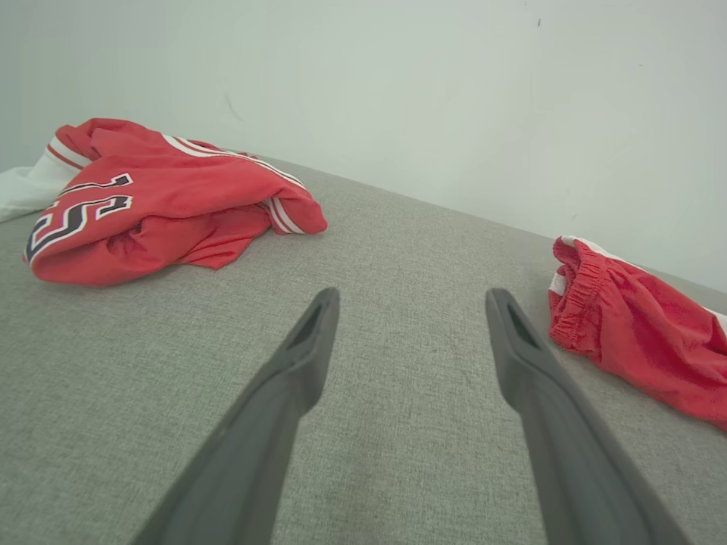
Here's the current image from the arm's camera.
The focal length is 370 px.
- What's the distance from my viewpoint to the shorts at pixel (x=681, y=355) (mm)? Just the number.
= 210
- If I'm looking through this camera, how far away is point (x=95, y=365) (mm)? Just the number.
= 194
- In terms of distance to the camera, which is greater: point (x=342, y=82) or point (x=45, y=250)?
= point (x=342, y=82)
- So how far away from us is point (x=198, y=188) in this picture (mm)? Just the number.
= 253
- Say the depth of point (x=531, y=213). (in mm) Just the number.
= 583
- Estimate, in the real 3D scene, the distance from the shorts at pixel (x=681, y=355) to point (x=531, y=213). (in mm) Just the number.
= 410
- What distance separates point (x=655, y=242) from the camera (mm)? Just the number.
= 583
- the depth at point (x=84, y=248) (mm)? Just the number.
= 220
